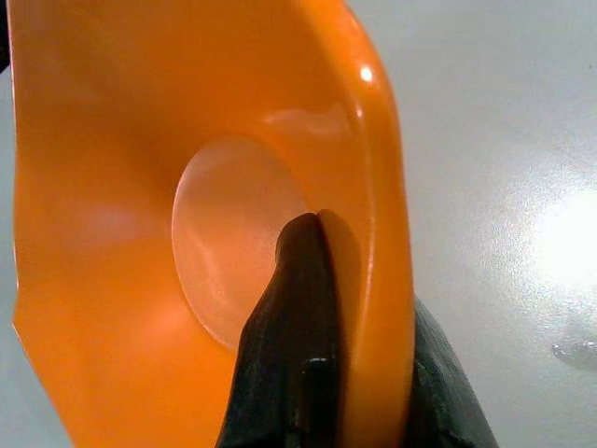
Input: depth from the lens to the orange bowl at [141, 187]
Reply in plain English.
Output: It's roughly 16.3 centimeters from the lens.
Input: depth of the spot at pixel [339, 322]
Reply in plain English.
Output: It's roughly 6.2 centimeters from the lens.
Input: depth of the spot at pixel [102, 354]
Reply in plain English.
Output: It's roughly 17.2 centimeters from the lens.
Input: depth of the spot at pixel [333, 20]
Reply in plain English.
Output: It's roughly 5.7 centimeters from the lens.
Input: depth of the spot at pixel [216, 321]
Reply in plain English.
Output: It's roughly 15.8 centimeters from the lens.
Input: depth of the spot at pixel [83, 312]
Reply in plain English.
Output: It's roughly 17.5 centimeters from the lens.
